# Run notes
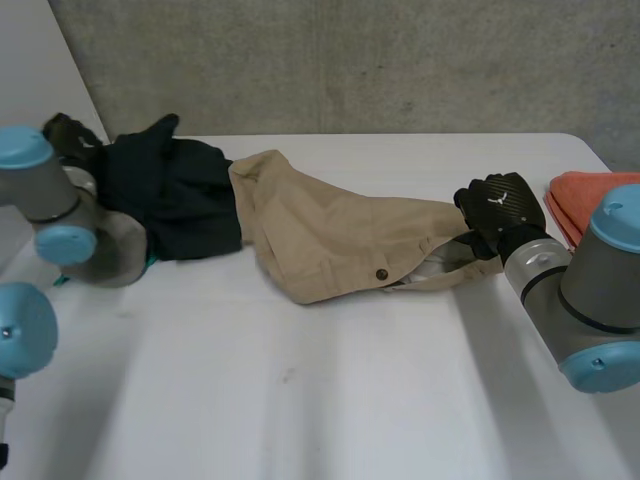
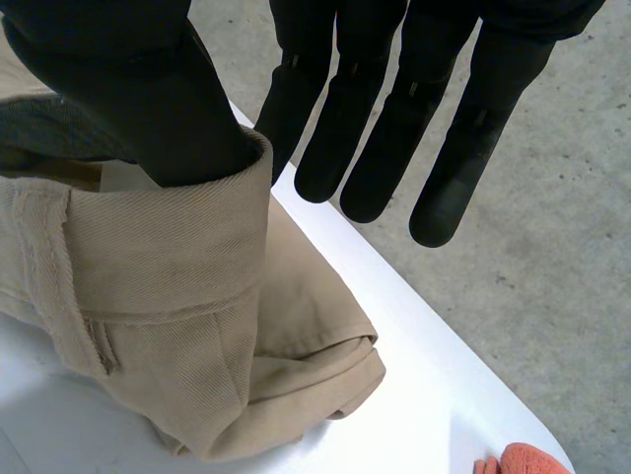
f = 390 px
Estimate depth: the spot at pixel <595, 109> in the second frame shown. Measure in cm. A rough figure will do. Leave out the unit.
50
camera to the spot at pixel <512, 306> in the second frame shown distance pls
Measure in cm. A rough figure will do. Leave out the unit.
57
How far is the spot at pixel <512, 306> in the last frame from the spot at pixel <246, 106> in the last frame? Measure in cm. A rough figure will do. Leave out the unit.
55
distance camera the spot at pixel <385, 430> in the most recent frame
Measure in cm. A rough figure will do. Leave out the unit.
32
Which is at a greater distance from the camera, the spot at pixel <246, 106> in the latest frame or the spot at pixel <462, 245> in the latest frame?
spot at pixel <246, 106> in the latest frame
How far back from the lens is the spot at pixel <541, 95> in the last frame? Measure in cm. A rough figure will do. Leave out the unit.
53
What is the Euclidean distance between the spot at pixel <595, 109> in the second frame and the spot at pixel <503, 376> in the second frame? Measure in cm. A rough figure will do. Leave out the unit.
40
